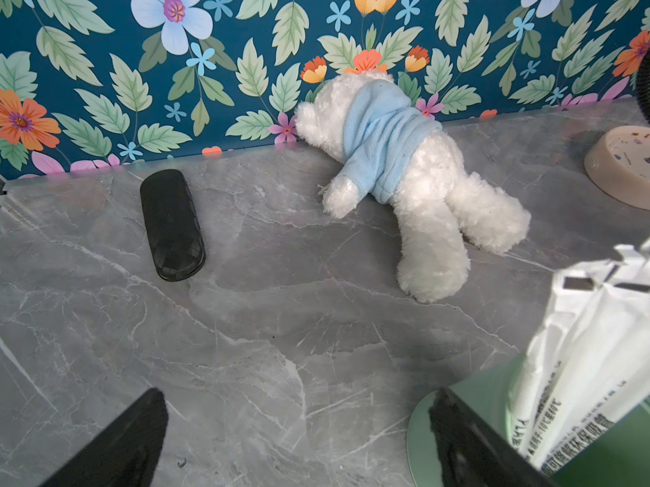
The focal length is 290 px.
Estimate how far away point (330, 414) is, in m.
0.28
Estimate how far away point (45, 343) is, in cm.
31.8
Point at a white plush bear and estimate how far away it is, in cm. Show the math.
Position in the image: (411, 171)
Edge pixels: (316, 97), (466, 251)
Size in the image = sqrt((466 - 316)^2 + (251 - 97)^2) = 215 px
Real size ≈ 25.4 cm
Depth = focal length * real size / size in the image = 290 * 25.4 / 215 = 34.3 cm
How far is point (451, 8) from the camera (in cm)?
38.8
